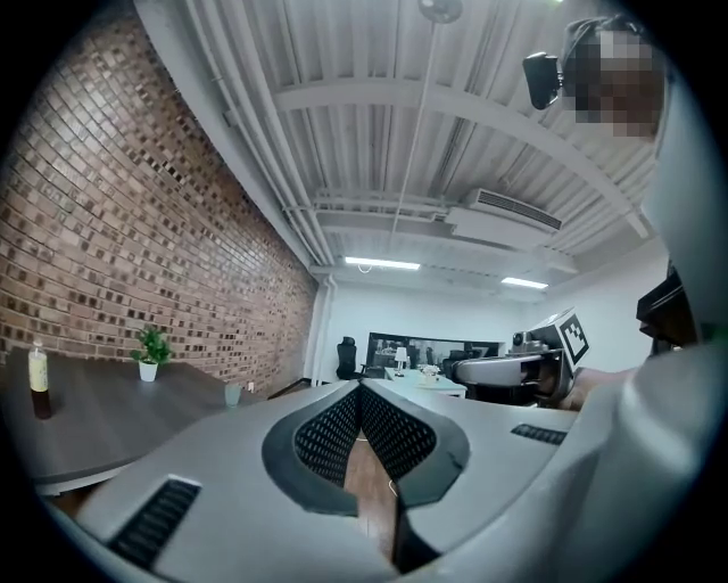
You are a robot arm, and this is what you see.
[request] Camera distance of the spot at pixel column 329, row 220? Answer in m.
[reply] 2.35 meters
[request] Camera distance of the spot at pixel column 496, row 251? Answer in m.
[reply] 2.24 meters
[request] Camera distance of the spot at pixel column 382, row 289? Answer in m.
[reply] 3.99 meters
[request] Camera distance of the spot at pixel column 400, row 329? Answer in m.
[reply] 3.82 meters
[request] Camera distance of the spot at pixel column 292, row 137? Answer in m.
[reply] 1.31 meters
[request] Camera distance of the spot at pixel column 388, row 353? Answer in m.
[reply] 3.77 meters
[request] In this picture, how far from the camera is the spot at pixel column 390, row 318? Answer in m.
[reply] 3.86 meters
